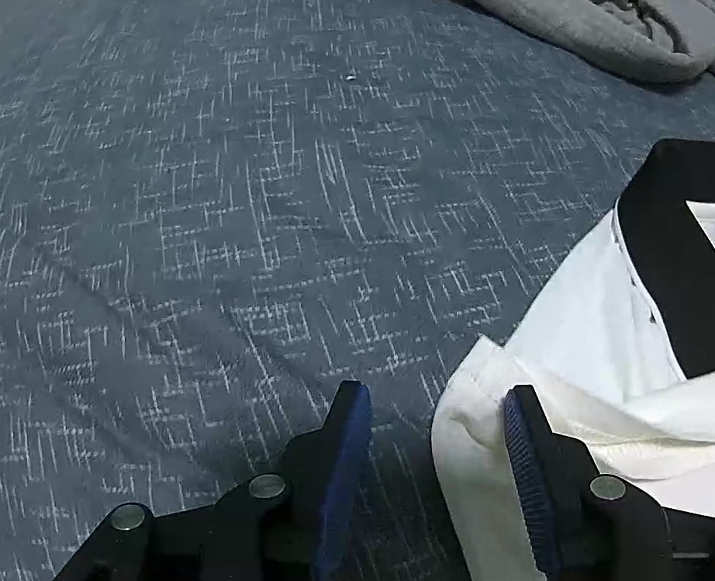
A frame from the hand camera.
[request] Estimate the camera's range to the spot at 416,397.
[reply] 13.9 centimetres from the camera.
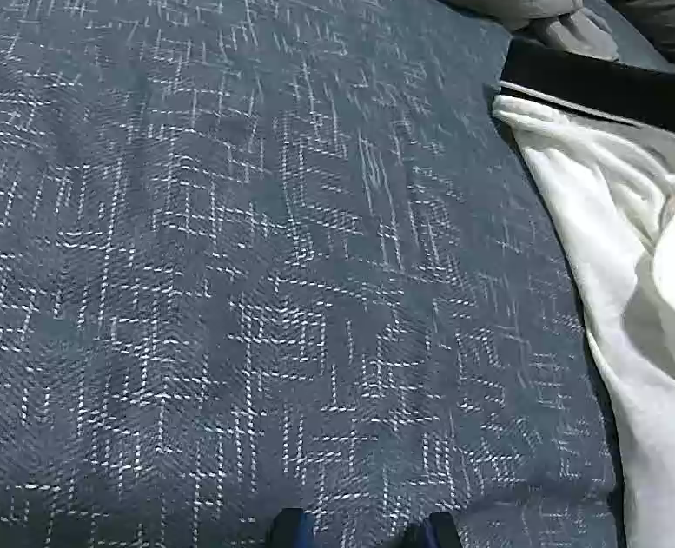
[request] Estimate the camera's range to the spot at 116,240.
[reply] 12.9 centimetres from the camera.
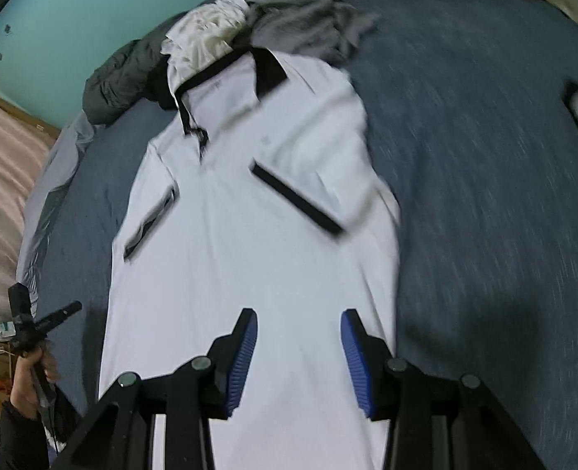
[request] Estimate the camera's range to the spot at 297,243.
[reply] 23.6 centimetres from the camera.
